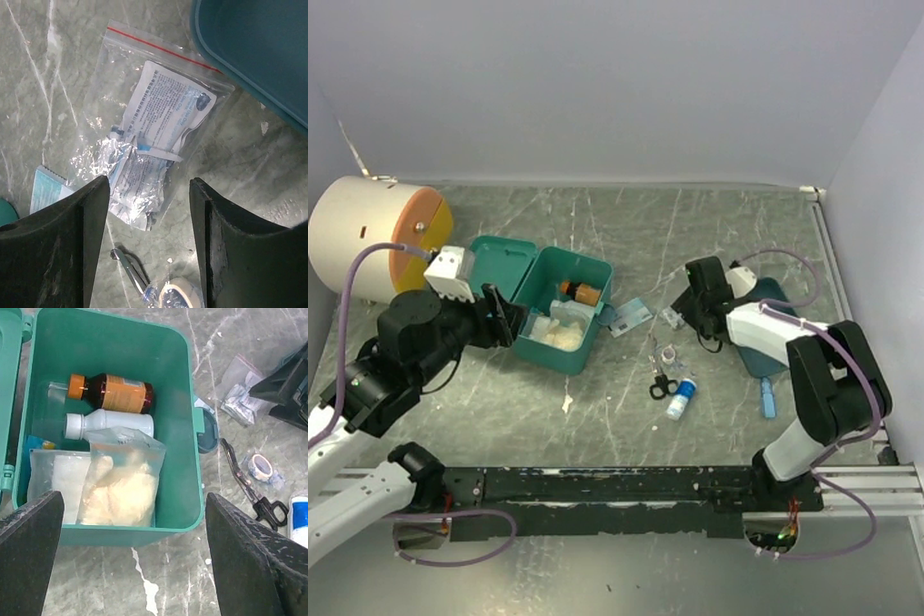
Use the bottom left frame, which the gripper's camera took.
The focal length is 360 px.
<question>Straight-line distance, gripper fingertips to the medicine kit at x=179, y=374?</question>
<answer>Approximately 25.9 centimetres</answer>
